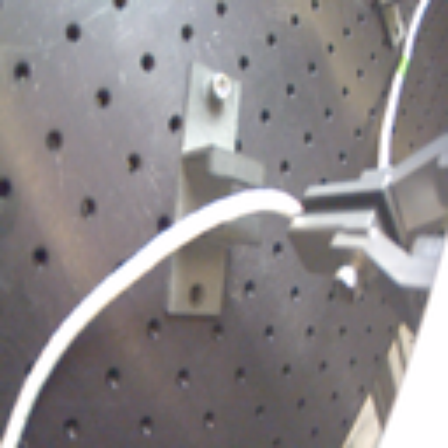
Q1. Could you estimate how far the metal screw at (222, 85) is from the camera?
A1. Around 0.173 m.

